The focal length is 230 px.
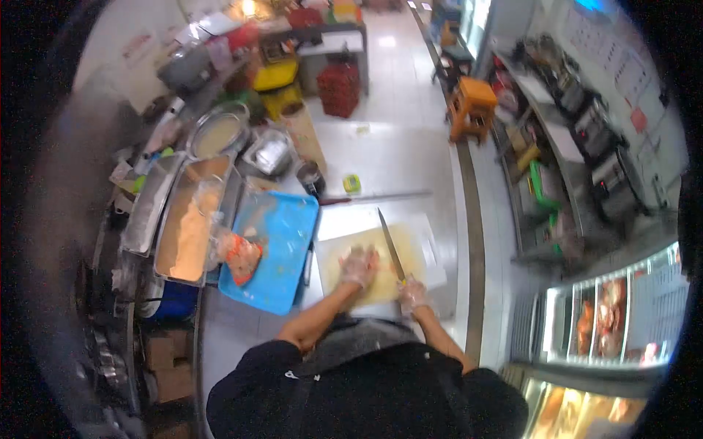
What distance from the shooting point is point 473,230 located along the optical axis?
5.042 feet

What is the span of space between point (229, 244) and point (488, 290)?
1.610m

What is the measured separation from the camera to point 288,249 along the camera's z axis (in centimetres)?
70.4

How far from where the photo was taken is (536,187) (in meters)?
1.207

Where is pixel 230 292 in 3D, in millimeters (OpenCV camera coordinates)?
(-418, 226, 645)

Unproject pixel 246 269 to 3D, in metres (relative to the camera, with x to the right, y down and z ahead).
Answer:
(-0.356, 0.148, 0.667)

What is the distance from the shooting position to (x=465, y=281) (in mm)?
1391

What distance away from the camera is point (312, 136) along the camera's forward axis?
0.681 metres

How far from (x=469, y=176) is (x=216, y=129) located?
71.60 inches

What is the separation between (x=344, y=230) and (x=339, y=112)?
1573mm

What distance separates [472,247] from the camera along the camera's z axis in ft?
4.910

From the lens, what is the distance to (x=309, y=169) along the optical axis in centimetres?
73.9

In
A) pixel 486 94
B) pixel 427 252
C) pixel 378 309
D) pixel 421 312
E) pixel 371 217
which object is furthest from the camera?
pixel 486 94

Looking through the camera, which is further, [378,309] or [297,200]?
[297,200]

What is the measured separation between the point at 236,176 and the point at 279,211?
258 millimetres

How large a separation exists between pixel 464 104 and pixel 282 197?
1.742 m

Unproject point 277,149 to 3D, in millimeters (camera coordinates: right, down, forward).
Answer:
(-300, -291, 802)

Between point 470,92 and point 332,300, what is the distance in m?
1.724

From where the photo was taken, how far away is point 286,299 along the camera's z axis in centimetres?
63.6

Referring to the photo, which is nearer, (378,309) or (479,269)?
(378,309)

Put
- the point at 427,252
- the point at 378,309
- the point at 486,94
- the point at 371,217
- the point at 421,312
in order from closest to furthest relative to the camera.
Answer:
the point at 421,312, the point at 378,309, the point at 427,252, the point at 371,217, the point at 486,94

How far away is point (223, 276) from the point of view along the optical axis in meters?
0.660

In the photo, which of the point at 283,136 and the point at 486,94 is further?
the point at 486,94
